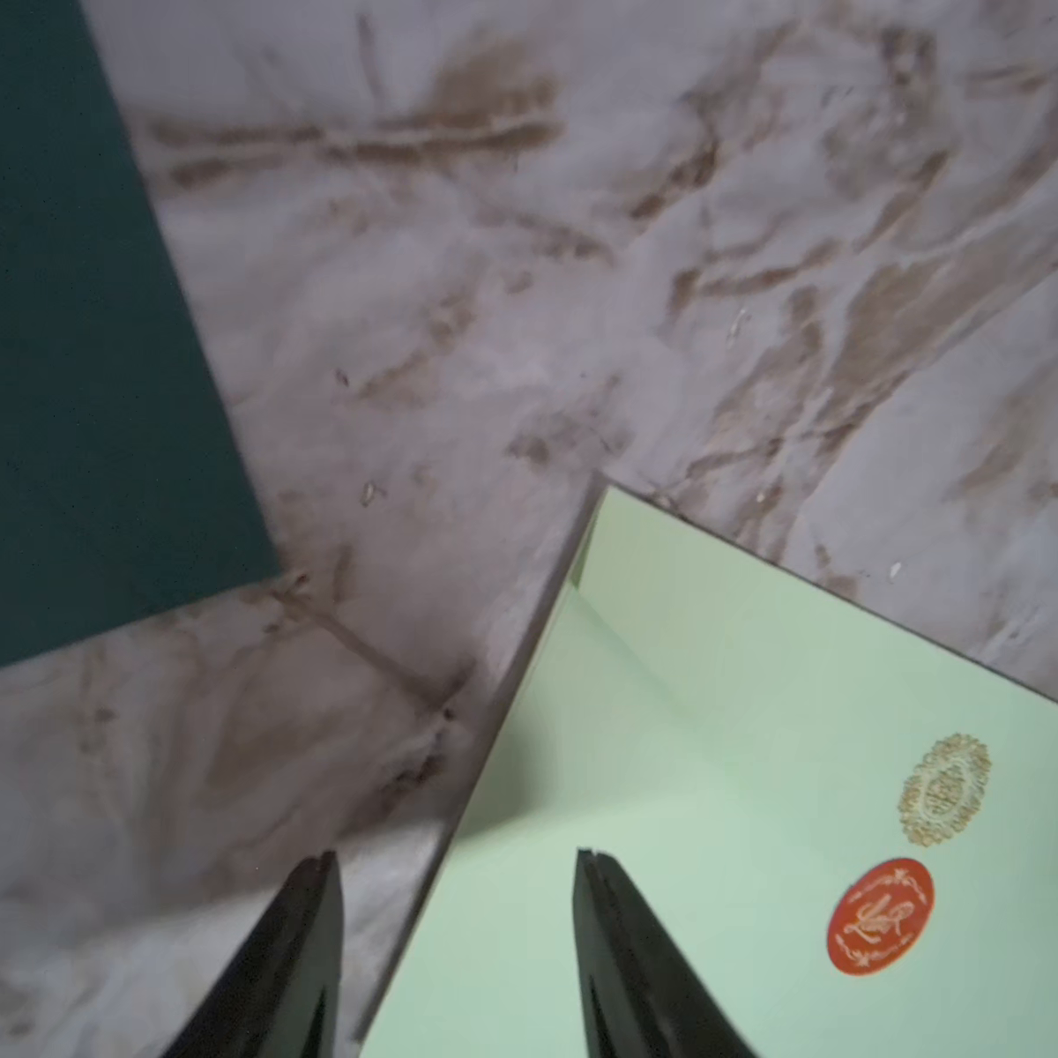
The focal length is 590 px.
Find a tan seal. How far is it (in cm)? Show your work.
Pixel: (943, 791)
Edges: (909, 838), (981, 742)
Apparent size = sqrt((981 - 909)^2 + (838 - 742)^2) = 120 px
Physical size: about 2.7 cm
Distance from the camera = focal length * physical size / apparent size = 590 * 2.7 / 120 = 13.3 cm
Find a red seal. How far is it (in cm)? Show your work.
Pixel: (879, 920)
Edges: (833, 963), (927, 870)
Apparent size = sqrt((927 - 833)^2 + (963 - 870)^2) = 132 px
Physical size: about 3.1 cm
Distance from the camera = focal length * physical size / apparent size = 590 * 3.1 / 132 = 13.9 cm
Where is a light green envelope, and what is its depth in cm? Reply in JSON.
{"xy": [726, 721], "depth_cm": 11.8}
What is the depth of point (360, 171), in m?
0.080
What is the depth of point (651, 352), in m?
0.096
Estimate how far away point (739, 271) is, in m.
0.096
